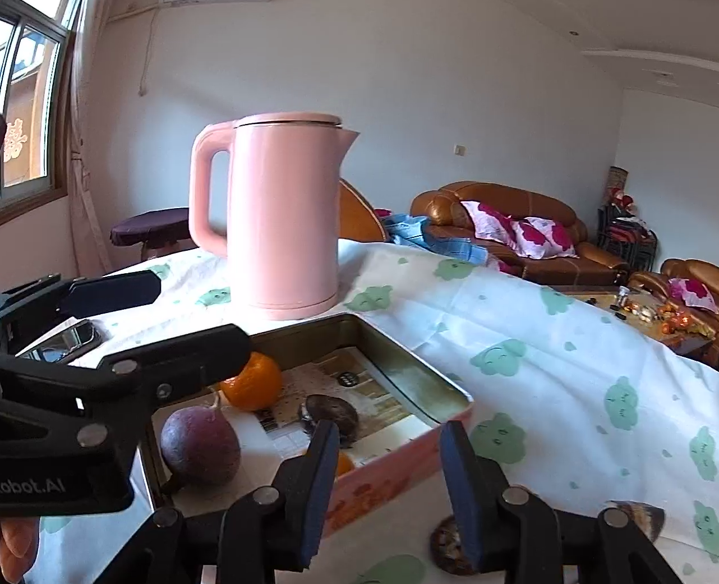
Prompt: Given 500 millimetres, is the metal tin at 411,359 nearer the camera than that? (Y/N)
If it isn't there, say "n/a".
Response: Y

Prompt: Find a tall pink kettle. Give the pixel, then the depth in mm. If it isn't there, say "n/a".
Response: 282,213, 351 millimetres

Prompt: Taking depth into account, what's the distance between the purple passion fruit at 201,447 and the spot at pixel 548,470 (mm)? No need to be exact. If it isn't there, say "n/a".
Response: 234 millimetres

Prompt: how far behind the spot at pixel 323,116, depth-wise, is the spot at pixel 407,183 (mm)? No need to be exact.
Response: 2373 millimetres

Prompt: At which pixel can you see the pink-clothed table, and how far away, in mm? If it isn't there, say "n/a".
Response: n/a

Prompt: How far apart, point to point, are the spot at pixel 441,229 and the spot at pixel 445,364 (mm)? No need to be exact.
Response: 2148 millimetres

